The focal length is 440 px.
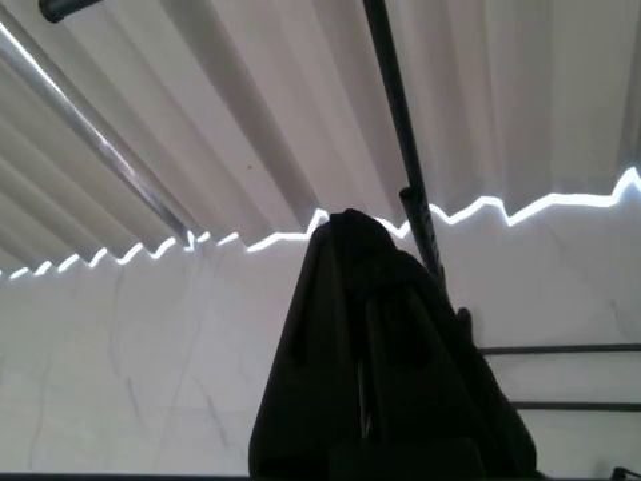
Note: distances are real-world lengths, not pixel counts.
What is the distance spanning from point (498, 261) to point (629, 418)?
490 mm

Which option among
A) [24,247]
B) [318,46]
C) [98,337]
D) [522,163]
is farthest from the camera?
[24,247]

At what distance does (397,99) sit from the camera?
0.473 metres

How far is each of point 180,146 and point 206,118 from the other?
0.524ft

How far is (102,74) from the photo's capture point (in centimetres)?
121.1

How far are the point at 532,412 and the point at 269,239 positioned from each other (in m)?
1.003

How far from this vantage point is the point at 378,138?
1265 mm

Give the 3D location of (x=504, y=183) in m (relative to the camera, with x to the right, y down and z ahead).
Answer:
(0.555, -0.171, 1.334)

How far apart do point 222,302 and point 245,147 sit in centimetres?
55.6

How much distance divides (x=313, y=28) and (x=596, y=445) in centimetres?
115.2

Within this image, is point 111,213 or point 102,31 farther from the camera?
point 111,213

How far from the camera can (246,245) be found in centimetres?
166.3

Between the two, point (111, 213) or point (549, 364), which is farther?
point (111, 213)

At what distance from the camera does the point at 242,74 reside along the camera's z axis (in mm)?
1184

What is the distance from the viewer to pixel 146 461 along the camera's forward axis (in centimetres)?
128.9

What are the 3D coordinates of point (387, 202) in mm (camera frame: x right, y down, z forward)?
(223, -125, 1455)

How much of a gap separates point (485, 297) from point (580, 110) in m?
0.548

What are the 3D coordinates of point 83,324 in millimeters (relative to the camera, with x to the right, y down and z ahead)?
(-957, 338, 1724)

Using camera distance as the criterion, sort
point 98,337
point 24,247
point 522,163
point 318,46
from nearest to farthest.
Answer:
point 318,46, point 522,163, point 98,337, point 24,247

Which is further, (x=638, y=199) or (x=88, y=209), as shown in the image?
(x=88, y=209)

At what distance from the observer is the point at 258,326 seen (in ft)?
4.739

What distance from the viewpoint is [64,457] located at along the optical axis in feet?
4.520

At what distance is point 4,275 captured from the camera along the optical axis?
2070 mm
